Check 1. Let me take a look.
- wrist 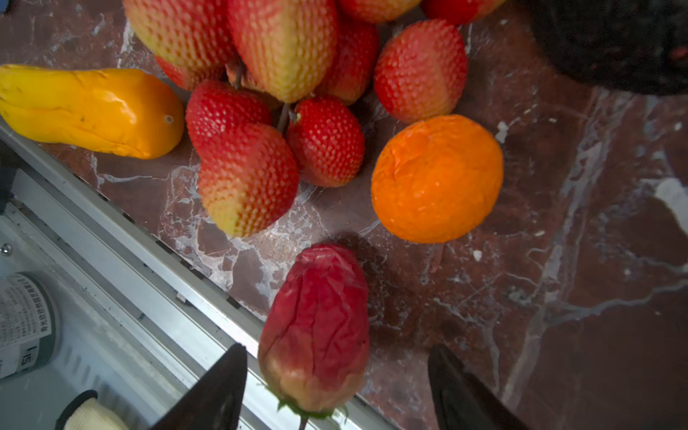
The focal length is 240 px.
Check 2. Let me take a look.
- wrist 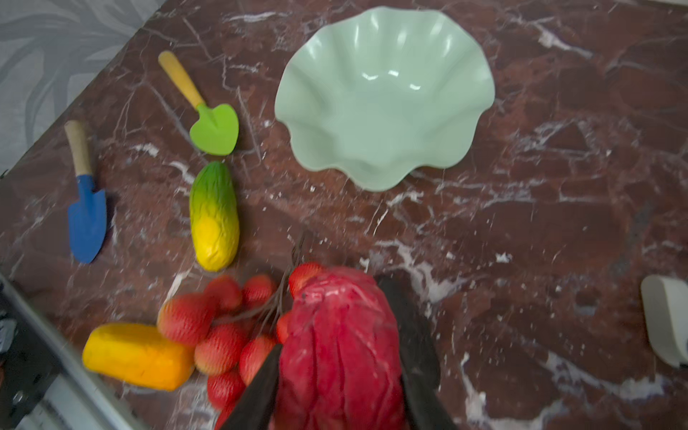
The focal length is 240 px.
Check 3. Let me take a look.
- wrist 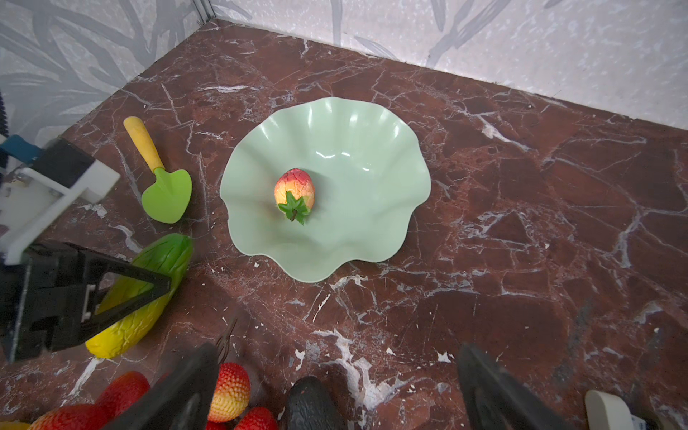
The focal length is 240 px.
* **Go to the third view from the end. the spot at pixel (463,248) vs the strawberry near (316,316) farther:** the spot at pixel (463,248)
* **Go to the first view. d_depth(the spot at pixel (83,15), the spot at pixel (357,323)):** 7.7 centimetres
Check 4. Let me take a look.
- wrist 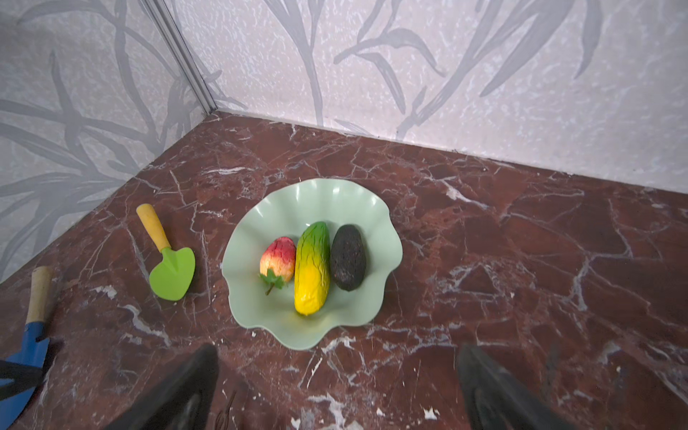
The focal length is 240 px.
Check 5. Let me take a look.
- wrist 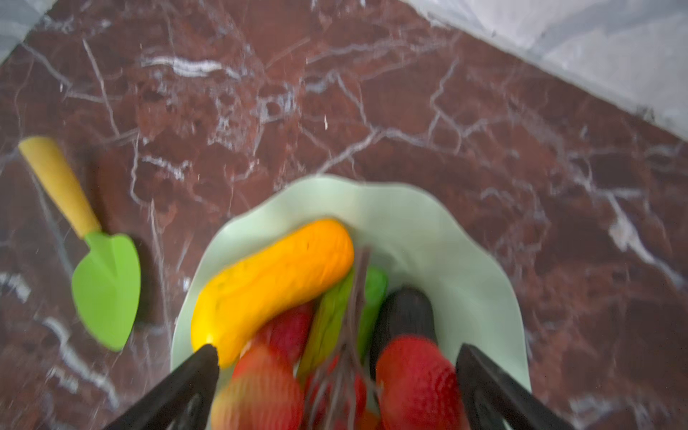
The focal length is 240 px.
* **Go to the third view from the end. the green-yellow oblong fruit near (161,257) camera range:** 25.5 centimetres
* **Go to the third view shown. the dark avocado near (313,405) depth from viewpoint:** 19.0 centimetres
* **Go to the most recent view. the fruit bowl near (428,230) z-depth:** 17.0 centimetres
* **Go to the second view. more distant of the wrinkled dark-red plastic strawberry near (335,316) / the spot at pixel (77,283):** the spot at pixel (77,283)
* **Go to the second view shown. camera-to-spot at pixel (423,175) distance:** 28.8 centimetres
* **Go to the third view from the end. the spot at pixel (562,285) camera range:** 24.9 centimetres
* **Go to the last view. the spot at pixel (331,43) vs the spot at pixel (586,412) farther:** the spot at pixel (331,43)
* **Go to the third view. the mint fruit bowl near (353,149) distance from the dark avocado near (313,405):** 26.9 centimetres
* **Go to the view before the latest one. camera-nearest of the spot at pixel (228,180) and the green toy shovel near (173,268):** the green toy shovel near (173,268)
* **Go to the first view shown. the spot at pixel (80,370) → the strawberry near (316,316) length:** 22.0 centimetres
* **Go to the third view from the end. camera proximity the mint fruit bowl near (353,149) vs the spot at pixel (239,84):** the mint fruit bowl near (353,149)
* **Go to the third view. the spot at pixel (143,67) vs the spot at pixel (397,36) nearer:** the spot at pixel (397,36)
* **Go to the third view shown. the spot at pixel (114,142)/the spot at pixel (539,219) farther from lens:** the spot at pixel (114,142)
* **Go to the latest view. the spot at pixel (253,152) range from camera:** 25.3 centimetres
